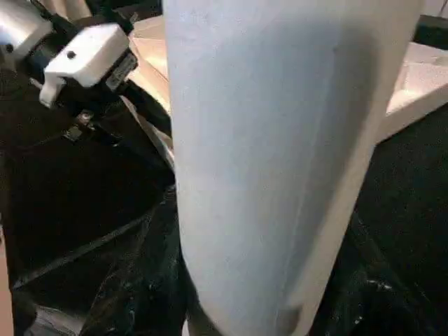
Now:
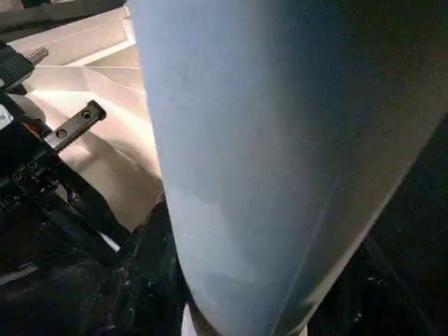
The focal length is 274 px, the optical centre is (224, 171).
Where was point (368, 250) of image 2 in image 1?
on the gripper
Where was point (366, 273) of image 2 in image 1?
on the gripper
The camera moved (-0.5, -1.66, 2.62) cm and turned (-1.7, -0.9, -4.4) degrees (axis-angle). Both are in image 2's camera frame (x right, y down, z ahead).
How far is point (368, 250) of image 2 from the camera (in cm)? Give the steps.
Same point in image 1: it moves with the camera, so can't triangulate
Depth ≈ 6.9 cm
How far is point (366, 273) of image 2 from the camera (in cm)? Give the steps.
Same point in image 1: it moves with the camera, so can't triangulate
Depth ≈ 6.4 cm
